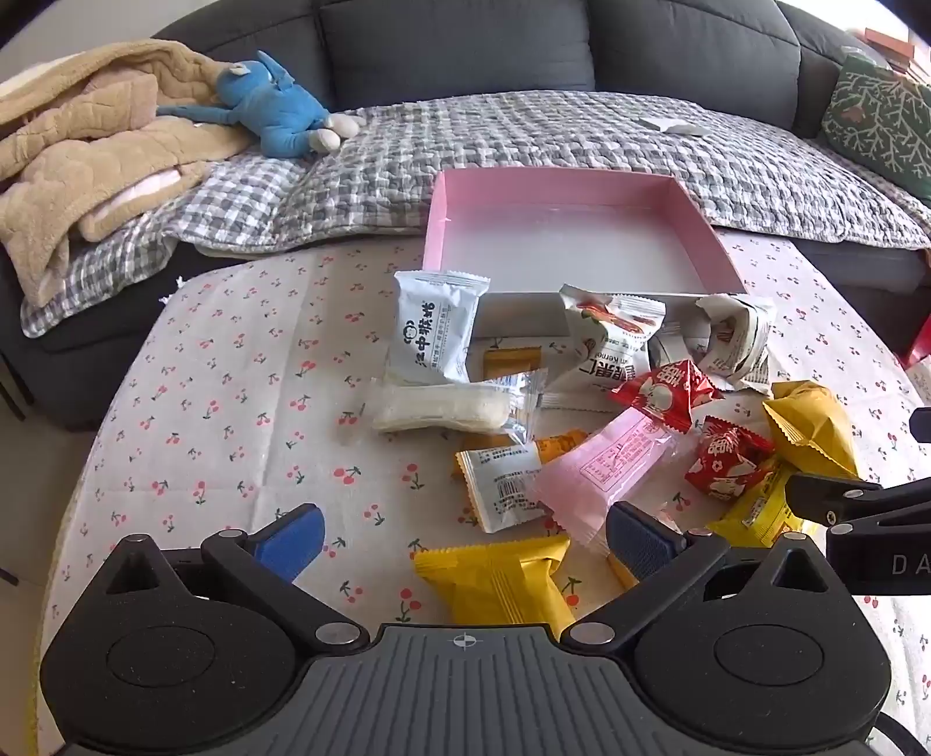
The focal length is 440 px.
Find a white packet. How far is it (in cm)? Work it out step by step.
Pixel: (437, 305)
Endpoints: (395, 325), (471, 331)
Span in pixels = √((471 - 395)² + (331 - 325)²) = 76 px
Actual span ≈ 4.9 cm
Depth = focal length · actual span / span in pixels = 440 · 4.9 / 76 = 28.4 cm
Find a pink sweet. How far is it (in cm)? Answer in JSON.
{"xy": [593, 476], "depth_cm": 19.1}
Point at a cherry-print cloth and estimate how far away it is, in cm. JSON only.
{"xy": [231, 423], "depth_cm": 29.0}
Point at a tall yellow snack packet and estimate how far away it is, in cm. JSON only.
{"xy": [496, 584], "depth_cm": 16.7}
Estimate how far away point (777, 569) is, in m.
0.066
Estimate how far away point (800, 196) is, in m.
0.405
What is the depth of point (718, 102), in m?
0.687
